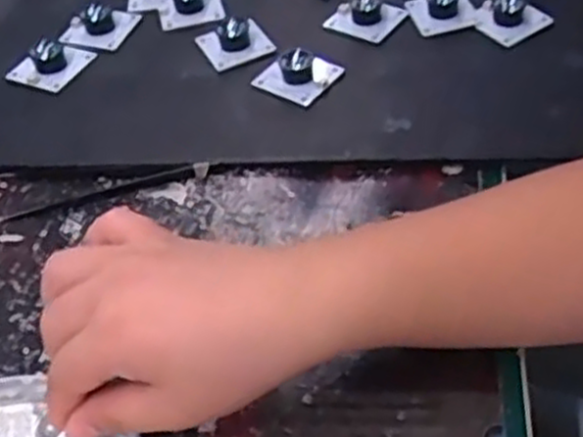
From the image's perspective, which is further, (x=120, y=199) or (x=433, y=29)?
(x=433, y=29)

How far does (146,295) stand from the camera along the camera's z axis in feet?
0.98

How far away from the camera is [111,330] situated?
0.982ft

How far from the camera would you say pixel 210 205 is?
0.44m

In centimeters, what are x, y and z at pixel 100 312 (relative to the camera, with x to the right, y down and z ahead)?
(-7.2, 3.5, 30.2)

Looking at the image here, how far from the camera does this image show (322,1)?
0.57 m

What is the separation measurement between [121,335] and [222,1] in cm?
34.1

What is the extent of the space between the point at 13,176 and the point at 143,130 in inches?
3.15

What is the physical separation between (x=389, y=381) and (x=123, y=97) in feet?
0.85

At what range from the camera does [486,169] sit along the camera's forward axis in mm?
435

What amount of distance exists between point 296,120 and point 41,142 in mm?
151

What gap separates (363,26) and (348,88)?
0.199 feet

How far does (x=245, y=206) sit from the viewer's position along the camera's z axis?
438 mm

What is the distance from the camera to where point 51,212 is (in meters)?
0.45

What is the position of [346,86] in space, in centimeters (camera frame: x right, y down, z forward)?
(3.5, -8.3, 49.4)

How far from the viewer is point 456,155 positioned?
43.8cm

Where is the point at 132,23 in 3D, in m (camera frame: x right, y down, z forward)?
(-0.111, -0.138, 0.562)

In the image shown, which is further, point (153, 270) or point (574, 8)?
point (574, 8)

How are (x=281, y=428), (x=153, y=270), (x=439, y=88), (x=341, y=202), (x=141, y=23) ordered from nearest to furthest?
(x=153, y=270) < (x=281, y=428) < (x=341, y=202) < (x=439, y=88) < (x=141, y=23)

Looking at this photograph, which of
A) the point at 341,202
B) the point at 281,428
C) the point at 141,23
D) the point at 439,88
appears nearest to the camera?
the point at 281,428

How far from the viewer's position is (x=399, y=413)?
1.123 ft

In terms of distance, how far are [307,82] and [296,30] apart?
6.9 cm

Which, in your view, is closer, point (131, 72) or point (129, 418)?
point (129, 418)
